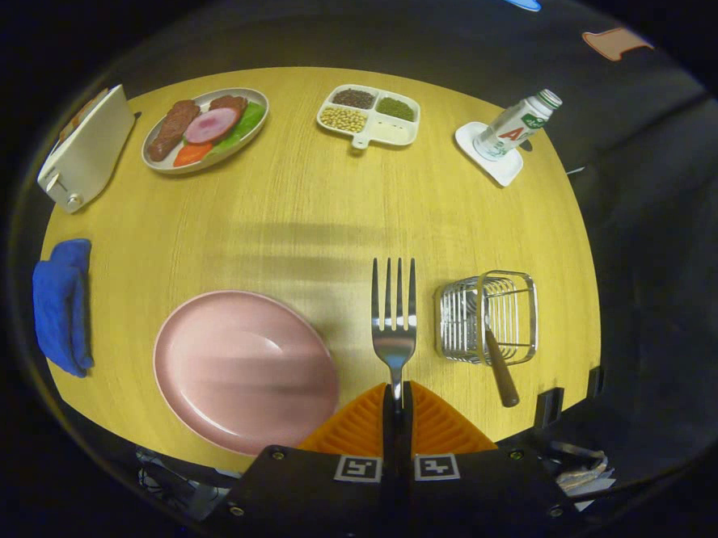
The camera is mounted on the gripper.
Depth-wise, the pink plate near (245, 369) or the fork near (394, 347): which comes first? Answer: Pretty sure it's the fork.
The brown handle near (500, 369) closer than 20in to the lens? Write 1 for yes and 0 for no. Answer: 1
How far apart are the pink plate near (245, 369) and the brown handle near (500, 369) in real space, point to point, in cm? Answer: 24.7cm
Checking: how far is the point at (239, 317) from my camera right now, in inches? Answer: Somewhere near 9.9in.
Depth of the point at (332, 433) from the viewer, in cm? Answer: It's roughly 8.6cm from the lens.
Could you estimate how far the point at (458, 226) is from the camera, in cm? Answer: About 35.8cm.
